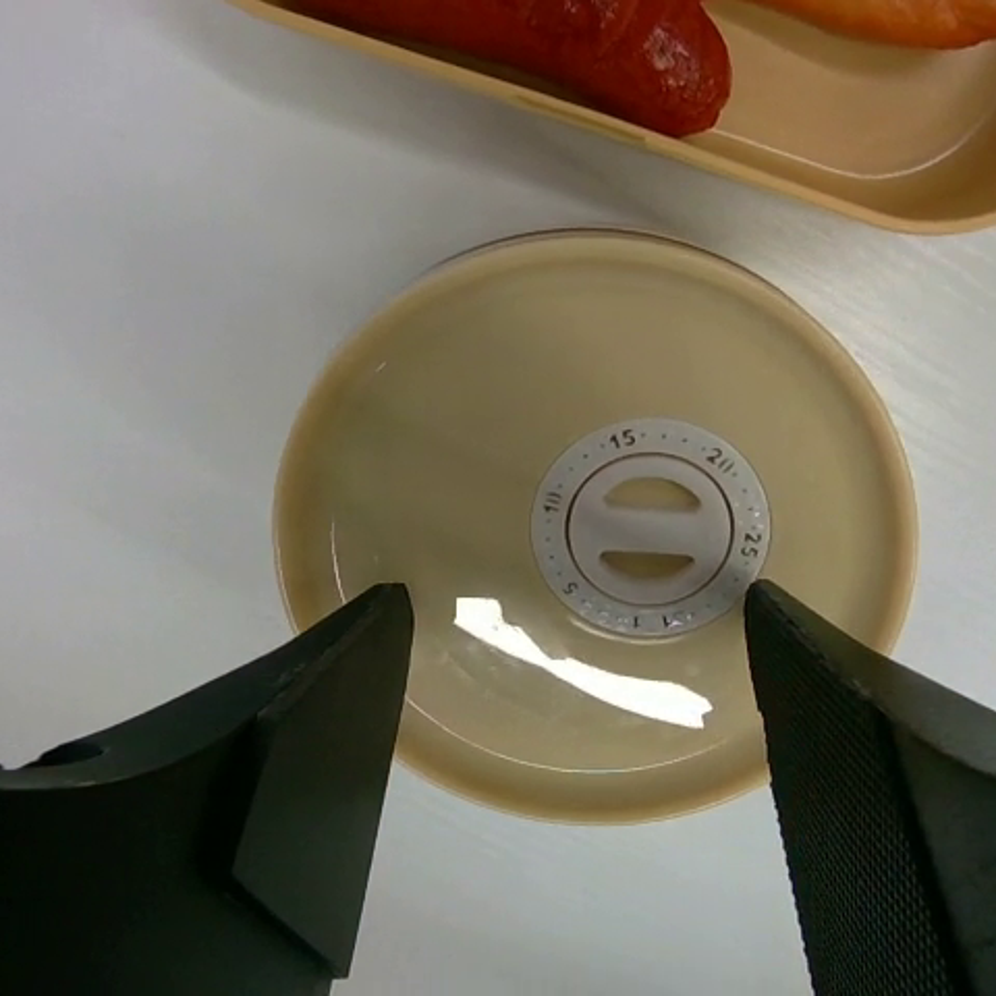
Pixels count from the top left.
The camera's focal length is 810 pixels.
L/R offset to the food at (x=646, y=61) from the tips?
13 mm right
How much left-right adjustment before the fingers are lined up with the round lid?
3 mm right
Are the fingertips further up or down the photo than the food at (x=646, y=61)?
Down
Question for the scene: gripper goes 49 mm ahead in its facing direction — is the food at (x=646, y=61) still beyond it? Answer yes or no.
Yes
